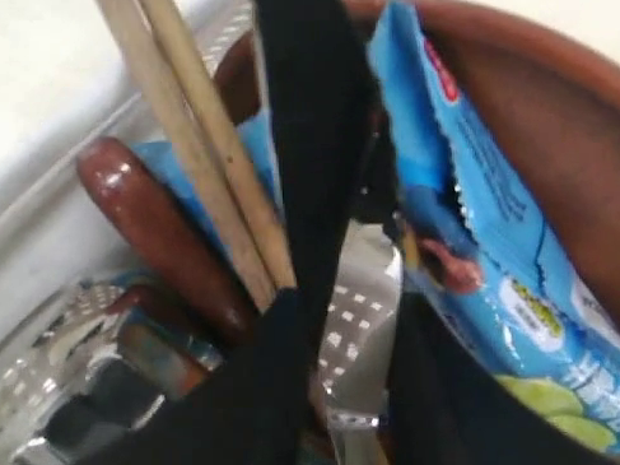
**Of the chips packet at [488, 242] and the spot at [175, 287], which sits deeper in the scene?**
The spot at [175, 287]

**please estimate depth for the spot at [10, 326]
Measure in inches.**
About 7.5 inches

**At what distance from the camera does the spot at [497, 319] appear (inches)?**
About 4.9 inches

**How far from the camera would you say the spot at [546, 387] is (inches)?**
About 5.3 inches

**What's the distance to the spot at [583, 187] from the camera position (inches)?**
About 5.0 inches

